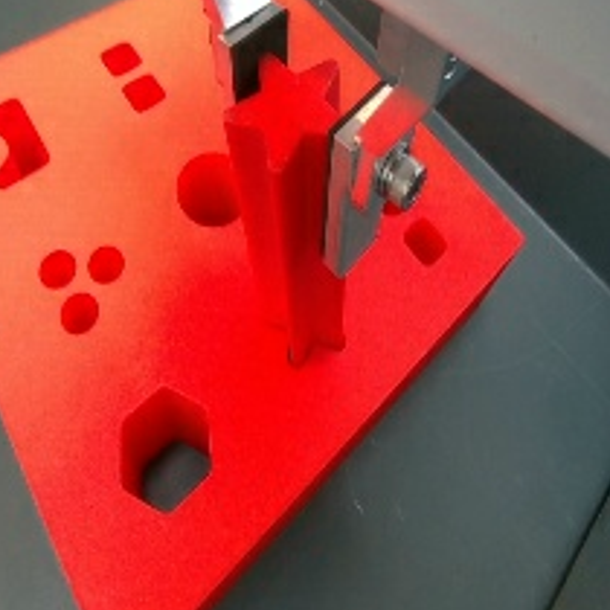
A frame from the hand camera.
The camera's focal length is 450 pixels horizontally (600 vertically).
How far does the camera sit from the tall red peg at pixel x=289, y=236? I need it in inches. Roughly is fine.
5 in
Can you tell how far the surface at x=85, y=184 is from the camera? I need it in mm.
207 mm
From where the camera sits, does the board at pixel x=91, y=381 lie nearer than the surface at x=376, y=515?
yes
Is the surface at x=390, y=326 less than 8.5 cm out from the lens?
no
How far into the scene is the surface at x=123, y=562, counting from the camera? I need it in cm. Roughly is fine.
15 cm
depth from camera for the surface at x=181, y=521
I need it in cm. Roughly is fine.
16 cm
